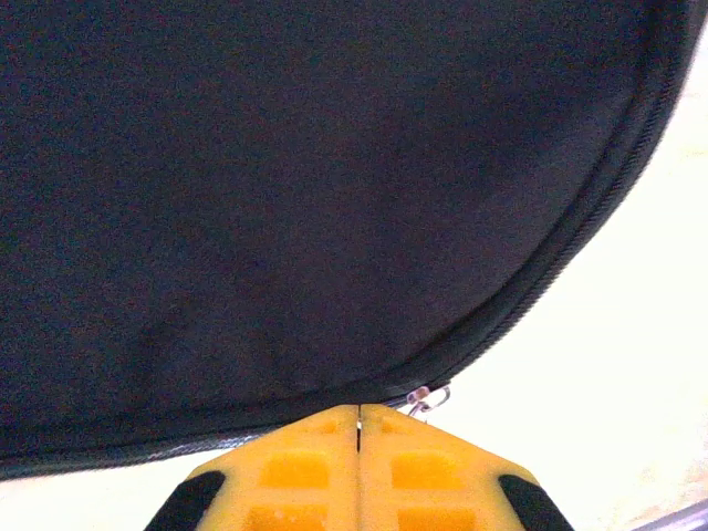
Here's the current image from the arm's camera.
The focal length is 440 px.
1. How far is the black fabric at (277, 165) from where the picture was taken?
15.8 centimetres
2. Estimate the distance from the camera to pixel (389, 468).
6.7 centimetres
3. Looking at this photo, what's the depth of pixel (534, 413)?
21.2 centimetres
